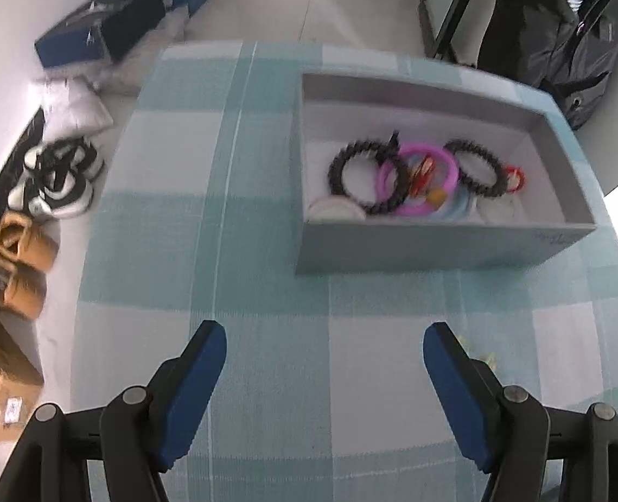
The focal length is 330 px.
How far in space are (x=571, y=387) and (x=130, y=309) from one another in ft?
0.956

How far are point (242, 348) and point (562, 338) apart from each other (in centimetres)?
21.7

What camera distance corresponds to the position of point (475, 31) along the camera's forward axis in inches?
28.65

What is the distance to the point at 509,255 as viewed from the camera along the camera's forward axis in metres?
0.178

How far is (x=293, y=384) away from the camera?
16.1cm

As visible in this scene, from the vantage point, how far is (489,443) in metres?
0.059

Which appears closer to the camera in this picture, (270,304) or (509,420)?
(509,420)

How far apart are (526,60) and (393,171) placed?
1.297 feet

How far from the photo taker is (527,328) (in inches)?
7.29

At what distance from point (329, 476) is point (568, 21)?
57.3 centimetres

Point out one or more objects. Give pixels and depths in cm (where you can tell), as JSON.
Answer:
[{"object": "teal checked tablecloth", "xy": [242, 255], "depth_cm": 18.5}, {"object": "pink ring", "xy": [419, 182]}, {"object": "grey open box", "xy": [432, 249], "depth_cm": 16.1}, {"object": "dark backpack", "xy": [573, 0]}]

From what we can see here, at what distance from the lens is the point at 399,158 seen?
0.196 meters

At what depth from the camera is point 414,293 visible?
18.8cm

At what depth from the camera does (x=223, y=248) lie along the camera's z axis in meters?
0.185

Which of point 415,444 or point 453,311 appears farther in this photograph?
point 453,311

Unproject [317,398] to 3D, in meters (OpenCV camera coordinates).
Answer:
(0.004, 0.075, 0.159)

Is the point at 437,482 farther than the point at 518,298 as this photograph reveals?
No

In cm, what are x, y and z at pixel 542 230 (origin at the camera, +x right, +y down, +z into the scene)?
(12.4, -1.0, 14.6)
